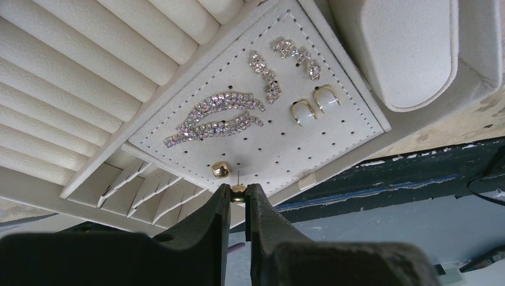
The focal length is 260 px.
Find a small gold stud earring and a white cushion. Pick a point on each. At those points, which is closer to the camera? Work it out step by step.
Small gold stud earring: pixel (237, 190), depth: about 13.7 cm
White cushion: pixel (411, 48), depth: about 9.9 cm
Comparison: 9.9 < 13.7
Closer: white cushion
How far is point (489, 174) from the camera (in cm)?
34.9
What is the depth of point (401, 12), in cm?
8.8
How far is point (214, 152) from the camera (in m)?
0.141
